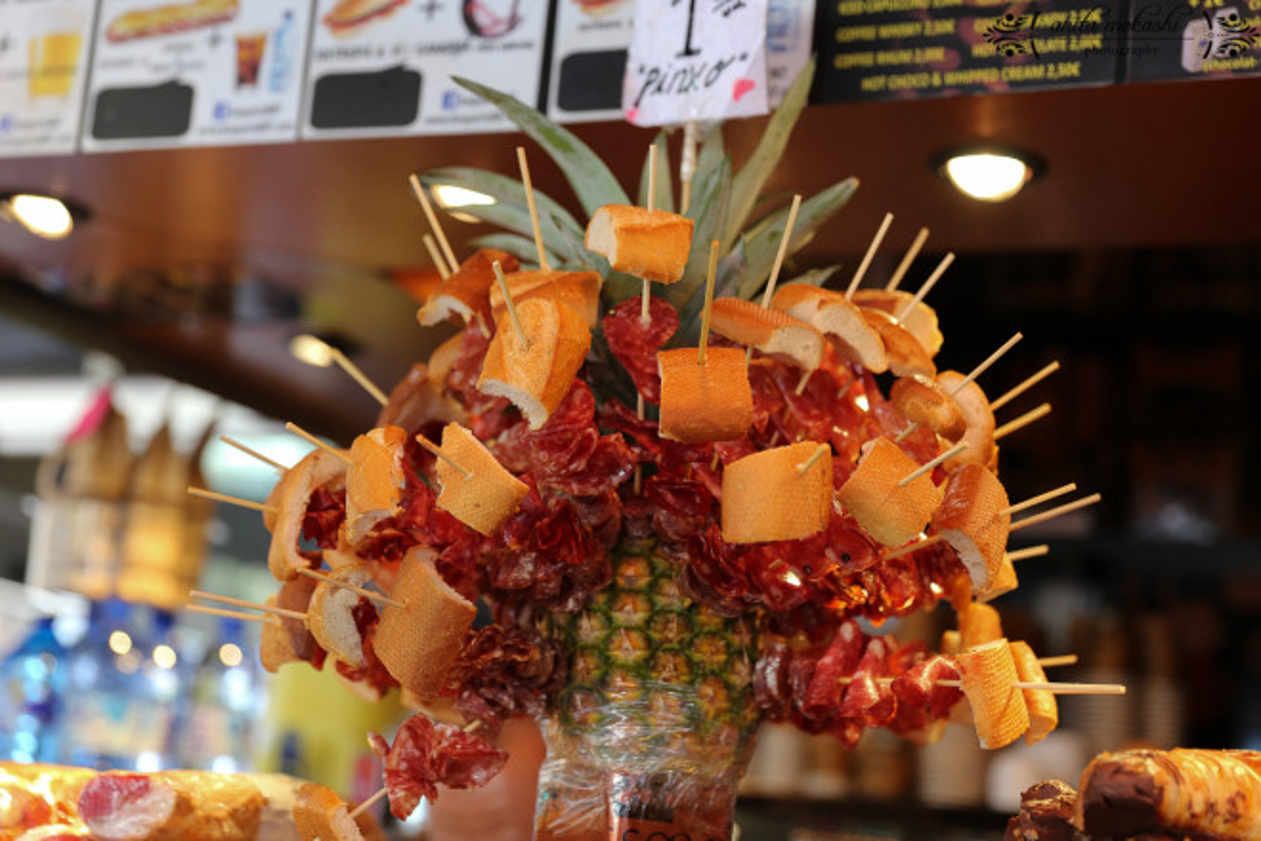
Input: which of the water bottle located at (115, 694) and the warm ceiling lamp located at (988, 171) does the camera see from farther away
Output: the water bottle
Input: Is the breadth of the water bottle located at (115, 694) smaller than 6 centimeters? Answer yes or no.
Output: no
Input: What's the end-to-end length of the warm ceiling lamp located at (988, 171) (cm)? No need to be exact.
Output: 8 centimeters
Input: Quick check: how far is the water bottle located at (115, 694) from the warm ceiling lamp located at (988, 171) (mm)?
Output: 1175 millimeters
